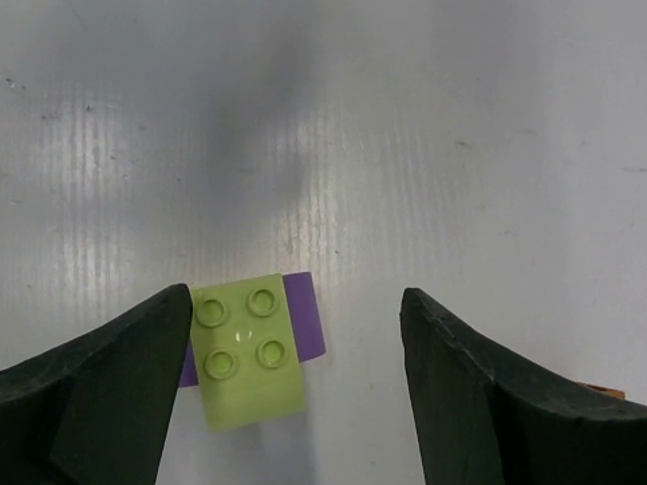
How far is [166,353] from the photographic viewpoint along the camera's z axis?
13.0 cm

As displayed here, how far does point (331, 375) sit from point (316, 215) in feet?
0.243

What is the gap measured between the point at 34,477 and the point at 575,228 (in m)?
0.265

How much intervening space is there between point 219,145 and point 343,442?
0.483 feet

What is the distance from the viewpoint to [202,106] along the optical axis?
0.246 m

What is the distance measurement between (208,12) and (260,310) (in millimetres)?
164

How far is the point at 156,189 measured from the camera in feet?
0.780

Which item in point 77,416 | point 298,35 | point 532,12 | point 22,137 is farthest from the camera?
point 532,12

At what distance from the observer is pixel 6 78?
232mm

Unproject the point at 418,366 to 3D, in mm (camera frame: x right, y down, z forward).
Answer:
(22, 29, 125)

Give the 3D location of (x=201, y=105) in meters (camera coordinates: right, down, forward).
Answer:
(-0.058, -0.065, 0.246)

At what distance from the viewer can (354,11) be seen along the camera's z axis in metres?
0.266

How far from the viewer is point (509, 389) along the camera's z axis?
7.9 centimetres

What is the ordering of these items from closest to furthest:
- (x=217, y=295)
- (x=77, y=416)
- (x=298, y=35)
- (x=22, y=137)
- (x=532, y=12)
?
1. (x=77, y=416)
2. (x=217, y=295)
3. (x=22, y=137)
4. (x=298, y=35)
5. (x=532, y=12)

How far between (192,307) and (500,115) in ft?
0.634

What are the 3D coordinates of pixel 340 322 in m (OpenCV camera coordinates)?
(0.008, 0.037, 0.245)

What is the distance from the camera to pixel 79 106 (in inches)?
9.30

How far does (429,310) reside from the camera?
0.124 m

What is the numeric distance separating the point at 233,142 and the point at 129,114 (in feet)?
0.162

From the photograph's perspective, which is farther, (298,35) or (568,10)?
(568,10)

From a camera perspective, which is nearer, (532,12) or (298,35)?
(298,35)

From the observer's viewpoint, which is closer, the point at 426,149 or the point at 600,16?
the point at 426,149

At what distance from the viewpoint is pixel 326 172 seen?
252mm
